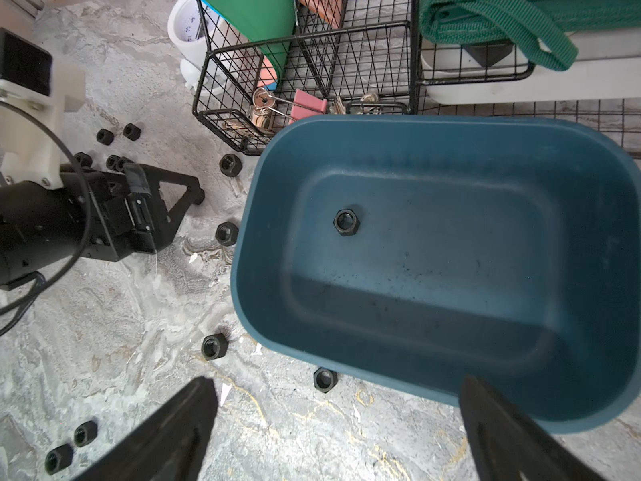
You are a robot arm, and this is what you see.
Q: Which side of the fingers is the dark teal storage box seen at (490, 276) on, and how far over? In centimetres, please. No need to be exact.
A: 12 cm right
Q: Quick one: depth of the nut seen at (345, 221)? In centimetres, please. No need to be exact.
A: 25 cm
Q: How far is it, along the gripper's heading, from the fingertips to the dark teal storage box seen at (490, 276)? In centimetres, please. No need to be exact.
A: 12 cm
